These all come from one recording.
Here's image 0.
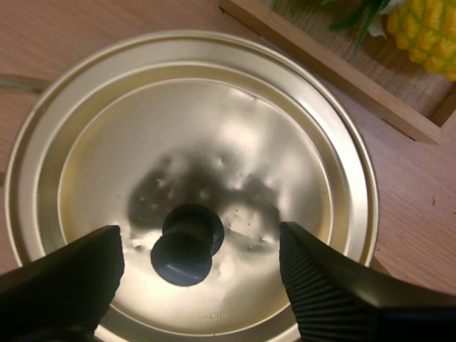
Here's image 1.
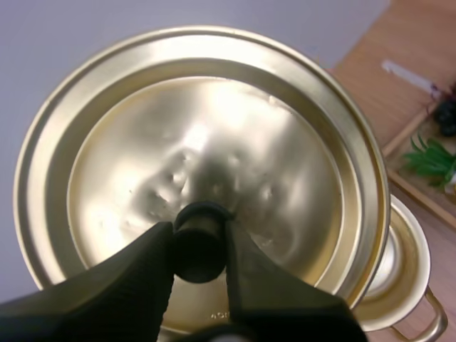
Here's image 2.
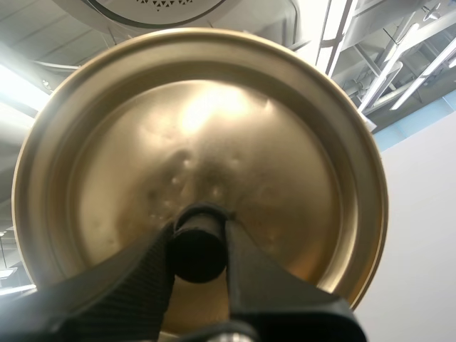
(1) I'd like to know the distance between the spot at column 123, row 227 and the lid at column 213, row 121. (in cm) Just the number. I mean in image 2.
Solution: 7.5
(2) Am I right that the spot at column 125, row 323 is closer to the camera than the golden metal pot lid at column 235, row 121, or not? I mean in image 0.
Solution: No
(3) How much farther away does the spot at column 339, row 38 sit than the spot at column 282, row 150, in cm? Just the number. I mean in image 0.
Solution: 4.6
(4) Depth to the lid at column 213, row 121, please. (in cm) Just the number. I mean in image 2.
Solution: 14.6
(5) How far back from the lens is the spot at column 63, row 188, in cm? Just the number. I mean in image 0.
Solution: 13.0
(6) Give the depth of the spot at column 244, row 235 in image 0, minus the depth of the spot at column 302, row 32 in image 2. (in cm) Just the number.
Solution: -195.2
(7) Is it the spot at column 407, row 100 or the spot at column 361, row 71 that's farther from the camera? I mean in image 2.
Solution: spot at column 407, row 100
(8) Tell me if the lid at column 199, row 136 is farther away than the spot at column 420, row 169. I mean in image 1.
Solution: No
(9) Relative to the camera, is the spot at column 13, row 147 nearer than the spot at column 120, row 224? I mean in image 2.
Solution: No
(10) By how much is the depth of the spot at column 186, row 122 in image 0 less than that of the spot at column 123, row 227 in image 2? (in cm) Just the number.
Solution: 2.6
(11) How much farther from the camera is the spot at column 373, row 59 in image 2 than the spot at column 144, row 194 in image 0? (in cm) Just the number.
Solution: 362.5
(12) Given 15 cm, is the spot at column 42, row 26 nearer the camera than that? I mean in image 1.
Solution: No
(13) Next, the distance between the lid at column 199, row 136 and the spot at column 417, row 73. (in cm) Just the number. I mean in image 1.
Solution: 39.7
